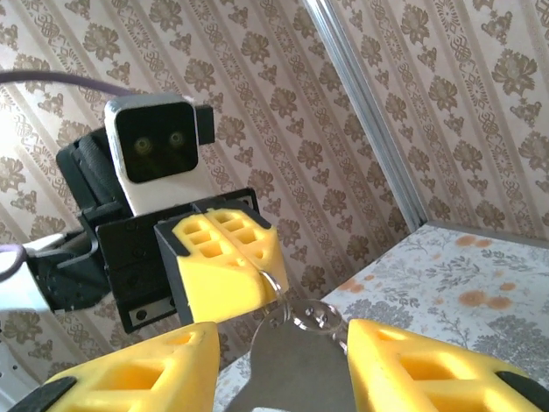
the point at (362, 50) camera distance:
767 mm.
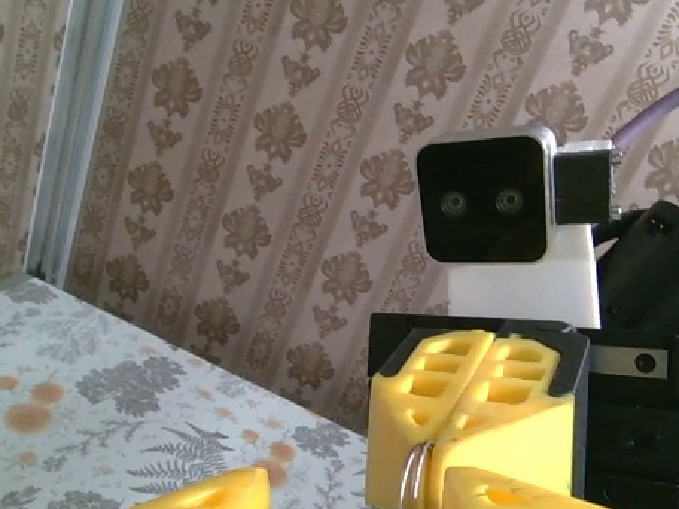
the point at (490, 436) camera distance:
117 mm.
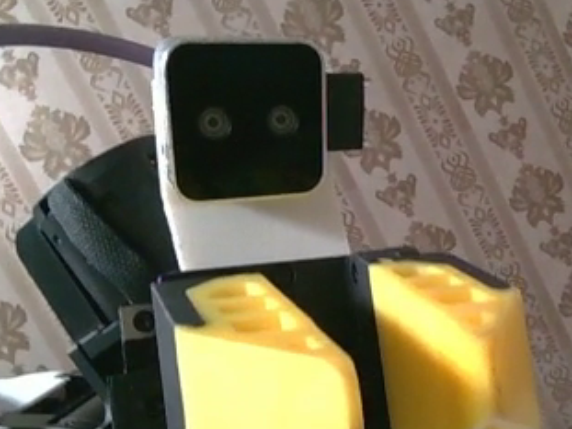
the point at (56, 100) camera distance:
756 mm.
